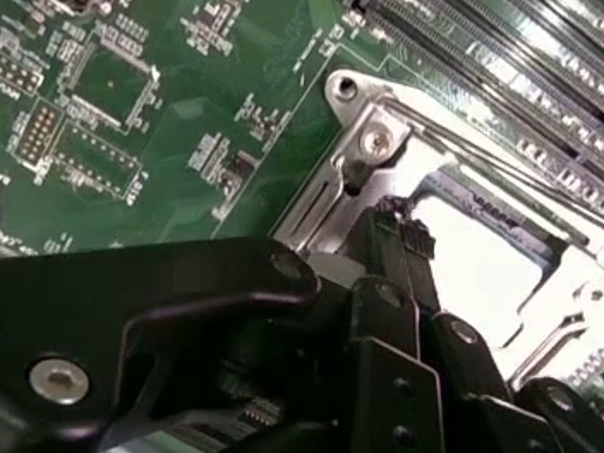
[request] What's the depth to point 206,314 in centimeters? Reply in plain English.
[reply] 9.7 centimetres, roughly.
[request] What's the depth to point 597,426 in centimeters? Reply in plain English.
[reply] 10.9 centimetres, roughly.
[request] What's the depth to point 150,38 in centimeters? Reply in plain English.
[reply] 15.9 centimetres, roughly.
[request] What's the depth to point 186,126 in centimeters? Reply in plain English.
[reply] 16.6 centimetres, roughly.
[request] What's the depth to point 572,332 in centimeters? Reply in plain English.
[reply] 17.5 centimetres, roughly.
[request] What's the depth to point 119,144 in centimeters? Reply in plain English.
[reply] 16.8 centimetres, roughly.
